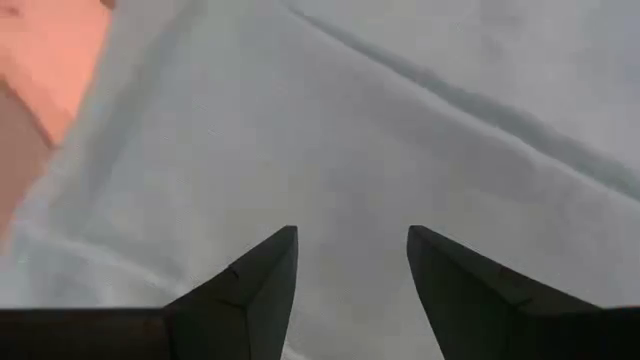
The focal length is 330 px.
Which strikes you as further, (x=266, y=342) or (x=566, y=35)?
(x=566, y=35)

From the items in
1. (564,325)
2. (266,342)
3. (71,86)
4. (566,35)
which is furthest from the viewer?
(71,86)

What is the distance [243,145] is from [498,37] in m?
0.10

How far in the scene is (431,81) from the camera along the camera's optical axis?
11.9cm

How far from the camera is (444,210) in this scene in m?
0.12

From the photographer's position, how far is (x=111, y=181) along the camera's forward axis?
5.31 inches

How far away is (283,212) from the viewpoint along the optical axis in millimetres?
127

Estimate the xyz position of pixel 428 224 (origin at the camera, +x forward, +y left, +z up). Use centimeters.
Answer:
(12.1, -4.0, -1.6)

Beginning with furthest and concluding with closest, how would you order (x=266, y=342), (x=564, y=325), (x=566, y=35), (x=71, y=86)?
(x=71, y=86) > (x=566, y=35) > (x=266, y=342) > (x=564, y=325)

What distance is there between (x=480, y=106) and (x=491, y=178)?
0.087ft

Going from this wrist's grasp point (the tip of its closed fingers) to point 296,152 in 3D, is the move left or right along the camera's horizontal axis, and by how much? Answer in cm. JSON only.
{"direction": "left", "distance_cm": 2.0}

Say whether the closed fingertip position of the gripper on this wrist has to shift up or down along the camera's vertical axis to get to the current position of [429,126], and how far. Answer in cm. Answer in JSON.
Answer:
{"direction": "up", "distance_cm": 3.9}

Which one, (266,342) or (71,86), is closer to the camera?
(266,342)

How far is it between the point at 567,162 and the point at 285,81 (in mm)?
107

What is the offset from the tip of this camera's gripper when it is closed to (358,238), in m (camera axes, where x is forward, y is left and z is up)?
(0.015, -0.004, -0.003)

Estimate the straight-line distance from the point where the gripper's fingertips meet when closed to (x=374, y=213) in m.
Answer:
0.02

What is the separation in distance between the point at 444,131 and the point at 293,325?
0.313 feet

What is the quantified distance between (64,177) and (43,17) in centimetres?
6.7

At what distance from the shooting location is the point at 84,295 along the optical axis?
139mm

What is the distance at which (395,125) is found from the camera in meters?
0.12

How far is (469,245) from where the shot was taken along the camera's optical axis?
0.12m

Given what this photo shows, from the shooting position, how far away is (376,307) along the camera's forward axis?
0.12m

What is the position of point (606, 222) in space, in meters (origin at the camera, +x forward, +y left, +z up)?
(0.114, -0.102, -0.014)

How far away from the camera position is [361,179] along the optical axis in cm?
12.3

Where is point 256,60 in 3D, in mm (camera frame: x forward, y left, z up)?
(125, 25, 47)

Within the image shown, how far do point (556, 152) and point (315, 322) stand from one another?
0.11m

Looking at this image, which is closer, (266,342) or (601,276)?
(266,342)
